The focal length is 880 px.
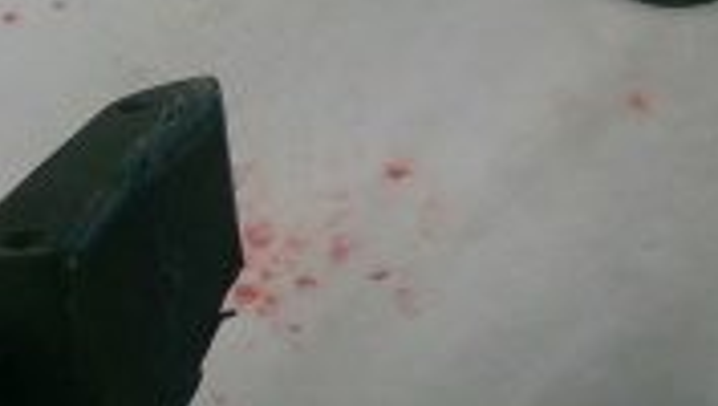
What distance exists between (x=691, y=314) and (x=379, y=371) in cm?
5.0

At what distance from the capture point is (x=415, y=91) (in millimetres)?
170

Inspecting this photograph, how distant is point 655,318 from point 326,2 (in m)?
0.100

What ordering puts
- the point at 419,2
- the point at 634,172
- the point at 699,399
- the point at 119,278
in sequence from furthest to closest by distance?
the point at 419,2, the point at 634,172, the point at 699,399, the point at 119,278

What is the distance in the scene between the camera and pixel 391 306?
0.147 m

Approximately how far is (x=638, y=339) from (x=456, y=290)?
0.031 metres

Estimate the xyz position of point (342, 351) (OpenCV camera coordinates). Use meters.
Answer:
(-0.002, 0.024, 0.145)

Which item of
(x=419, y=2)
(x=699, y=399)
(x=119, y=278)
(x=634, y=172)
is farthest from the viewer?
(x=419, y=2)

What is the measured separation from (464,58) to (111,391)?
0.351 feet

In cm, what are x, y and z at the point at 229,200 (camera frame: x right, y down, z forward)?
(-1.6, 0.0, 11.3)

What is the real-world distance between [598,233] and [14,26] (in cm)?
14.5

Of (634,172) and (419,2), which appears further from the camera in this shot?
(419,2)

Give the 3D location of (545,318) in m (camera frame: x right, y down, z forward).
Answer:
(0.030, 0.018, 0.137)

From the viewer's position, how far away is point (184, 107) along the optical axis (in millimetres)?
104

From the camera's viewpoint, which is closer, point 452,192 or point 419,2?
point 452,192

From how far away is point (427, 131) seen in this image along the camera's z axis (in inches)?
6.46

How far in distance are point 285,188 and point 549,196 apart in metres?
0.049

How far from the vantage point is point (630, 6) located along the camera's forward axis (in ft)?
0.544

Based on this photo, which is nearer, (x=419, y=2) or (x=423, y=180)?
(x=423, y=180)

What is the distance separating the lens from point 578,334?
134 millimetres

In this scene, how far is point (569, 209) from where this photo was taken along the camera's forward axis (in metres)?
0.146

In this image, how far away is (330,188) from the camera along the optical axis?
163 mm

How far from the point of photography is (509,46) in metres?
0.169
